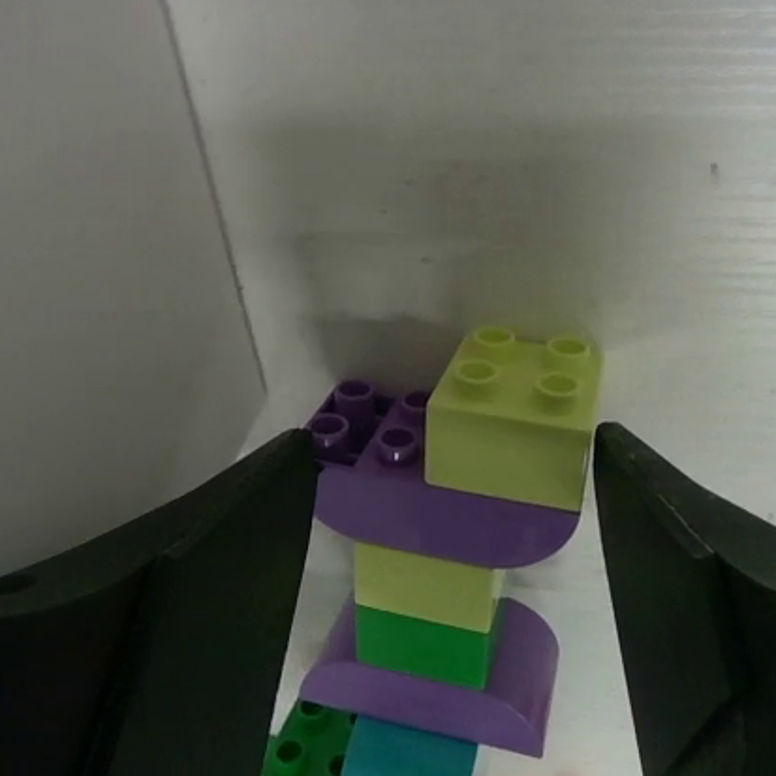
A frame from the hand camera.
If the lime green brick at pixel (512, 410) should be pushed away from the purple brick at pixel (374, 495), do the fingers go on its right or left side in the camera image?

left

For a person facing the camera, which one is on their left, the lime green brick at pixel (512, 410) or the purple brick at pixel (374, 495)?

the lime green brick

